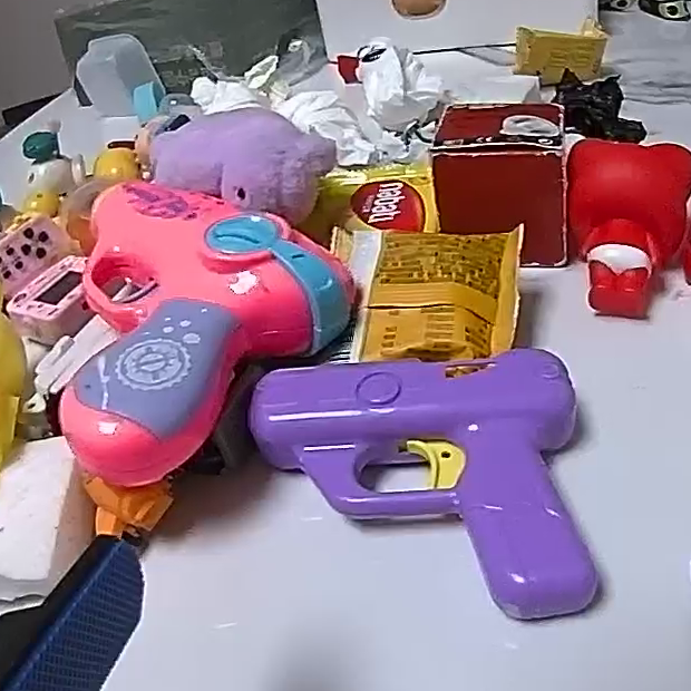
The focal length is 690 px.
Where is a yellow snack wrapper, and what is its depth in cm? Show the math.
Pixel: (439, 294)
Endpoints: (363, 296), (517, 294)
Span in pixels = √((517 − 363)² + (296 − 294)²) = 154 px
True span ≈ 5.0 cm
Distance from the camera = focal length × true span ÷ span in pixels = 690 × 5.0 ÷ 154 = 22.4 cm
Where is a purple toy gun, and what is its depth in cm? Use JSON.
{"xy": [482, 426], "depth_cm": 18.2}
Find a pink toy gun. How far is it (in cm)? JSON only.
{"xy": [203, 284], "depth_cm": 20.0}
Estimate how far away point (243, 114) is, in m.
0.281
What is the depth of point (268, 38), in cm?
49.9
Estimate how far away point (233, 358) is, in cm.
19.0
